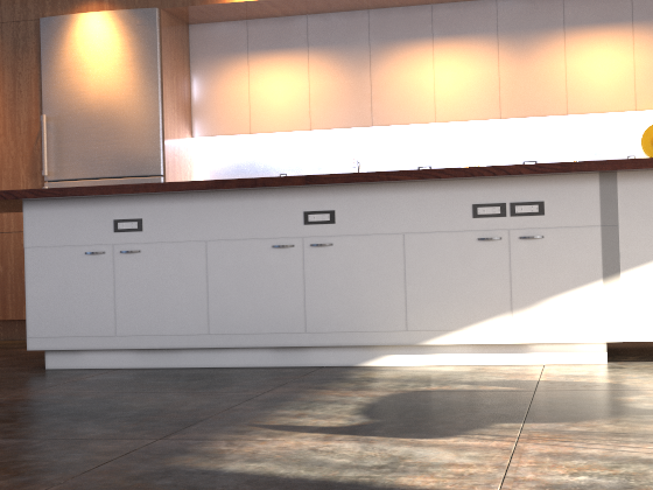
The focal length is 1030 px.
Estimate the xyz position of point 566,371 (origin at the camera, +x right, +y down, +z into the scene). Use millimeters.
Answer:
(1085, 572, 4638)

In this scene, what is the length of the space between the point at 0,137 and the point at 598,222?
4.97 meters

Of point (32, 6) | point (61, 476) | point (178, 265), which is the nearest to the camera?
point (61, 476)

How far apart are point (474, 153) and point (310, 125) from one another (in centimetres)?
128

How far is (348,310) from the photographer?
5.16m

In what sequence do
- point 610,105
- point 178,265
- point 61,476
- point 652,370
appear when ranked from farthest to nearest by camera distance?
point 610,105 > point 178,265 > point 652,370 > point 61,476

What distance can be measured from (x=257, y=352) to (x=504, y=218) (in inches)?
56.8

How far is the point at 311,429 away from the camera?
10.8 feet

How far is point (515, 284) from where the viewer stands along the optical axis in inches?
195

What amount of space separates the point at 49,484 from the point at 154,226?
9.49 ft

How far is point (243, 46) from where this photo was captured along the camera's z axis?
8107mm

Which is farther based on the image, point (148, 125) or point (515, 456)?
point (148, 125)

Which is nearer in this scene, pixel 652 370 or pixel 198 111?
pixel 652 370

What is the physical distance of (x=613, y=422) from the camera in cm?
321

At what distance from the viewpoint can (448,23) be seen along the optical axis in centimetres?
771

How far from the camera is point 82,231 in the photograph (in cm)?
552

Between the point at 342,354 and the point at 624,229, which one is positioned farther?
the point at 342,354

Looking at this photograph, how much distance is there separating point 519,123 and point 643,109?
3.04 ft

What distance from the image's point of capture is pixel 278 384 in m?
4.55

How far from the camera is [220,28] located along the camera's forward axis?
8150 mm

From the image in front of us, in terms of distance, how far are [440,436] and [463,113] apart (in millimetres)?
4898

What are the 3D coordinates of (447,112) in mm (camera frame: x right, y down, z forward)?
(905, -992, 7708)

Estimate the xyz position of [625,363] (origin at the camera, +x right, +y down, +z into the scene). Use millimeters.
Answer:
(1428, 565, 4881)
